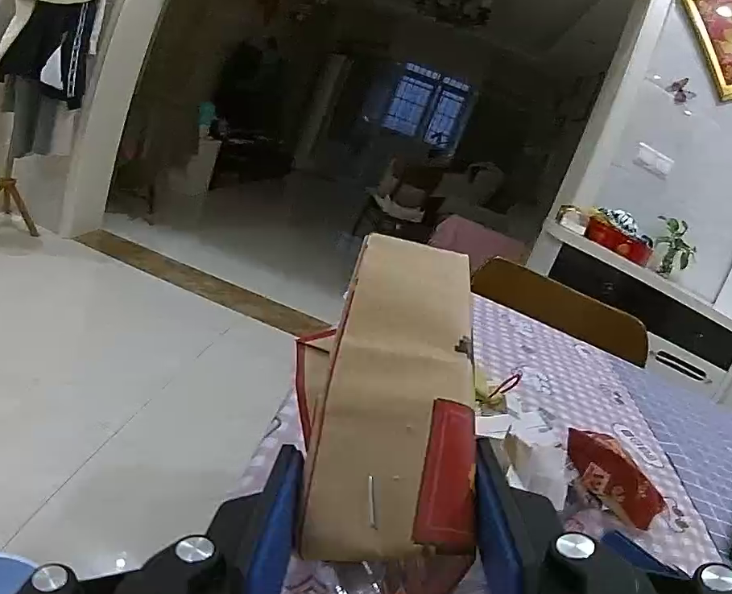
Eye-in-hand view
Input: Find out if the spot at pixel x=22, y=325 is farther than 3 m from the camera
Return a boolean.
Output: false
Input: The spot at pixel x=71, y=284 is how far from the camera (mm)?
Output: It's about 1826 mm away.
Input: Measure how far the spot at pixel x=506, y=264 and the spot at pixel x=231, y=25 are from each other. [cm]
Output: Just about 364 cm.
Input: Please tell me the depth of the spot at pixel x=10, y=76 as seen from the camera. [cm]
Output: Looks like 156 cm.
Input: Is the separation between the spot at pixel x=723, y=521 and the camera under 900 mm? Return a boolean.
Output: true
